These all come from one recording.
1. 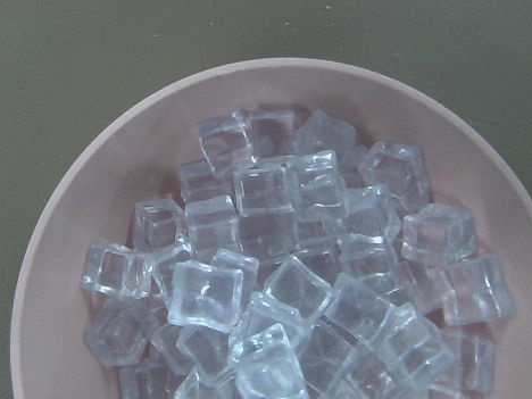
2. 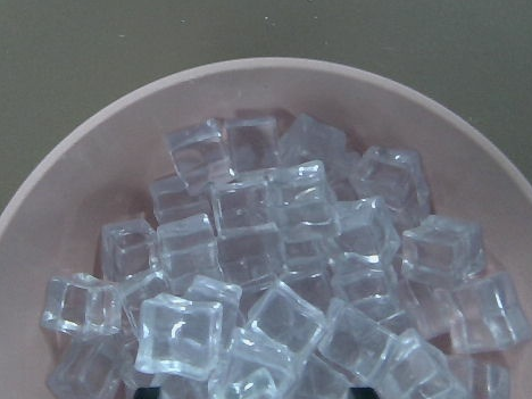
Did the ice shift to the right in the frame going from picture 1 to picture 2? no
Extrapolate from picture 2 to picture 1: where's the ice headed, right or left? right
